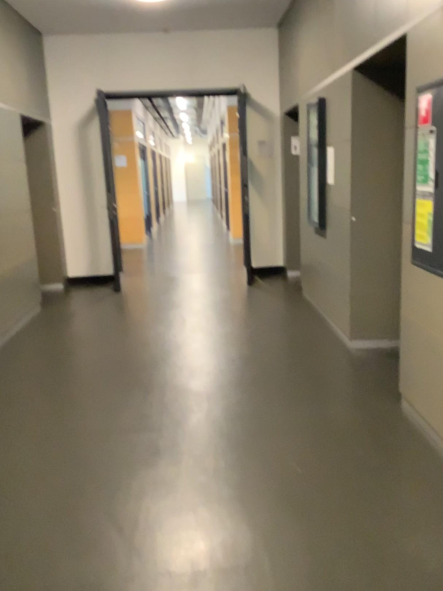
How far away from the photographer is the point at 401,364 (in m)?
3.41

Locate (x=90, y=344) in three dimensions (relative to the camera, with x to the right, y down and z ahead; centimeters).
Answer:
(-112, 42, 498)

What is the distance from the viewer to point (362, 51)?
11.8 feet

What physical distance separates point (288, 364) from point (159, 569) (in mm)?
2315

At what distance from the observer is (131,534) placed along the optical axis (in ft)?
7.71

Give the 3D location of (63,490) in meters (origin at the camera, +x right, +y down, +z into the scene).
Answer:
(-0.73, 0.91, 2.70)

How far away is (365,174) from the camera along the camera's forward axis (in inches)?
167

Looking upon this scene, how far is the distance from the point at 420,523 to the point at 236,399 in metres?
1.56

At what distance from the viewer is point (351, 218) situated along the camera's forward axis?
14.2ft

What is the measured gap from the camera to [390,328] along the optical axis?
4.43m

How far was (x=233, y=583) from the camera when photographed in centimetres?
204

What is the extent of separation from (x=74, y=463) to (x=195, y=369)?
1.47 meters

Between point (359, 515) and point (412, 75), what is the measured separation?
7.13 feet

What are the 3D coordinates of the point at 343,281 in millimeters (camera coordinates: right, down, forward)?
(959, -108, 4510)

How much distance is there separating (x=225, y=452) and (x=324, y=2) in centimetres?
378

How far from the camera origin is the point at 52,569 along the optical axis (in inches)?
85.4

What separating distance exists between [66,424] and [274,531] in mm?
1590

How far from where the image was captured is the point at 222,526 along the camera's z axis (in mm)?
2371

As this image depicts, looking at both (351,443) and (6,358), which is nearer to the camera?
(351,443)
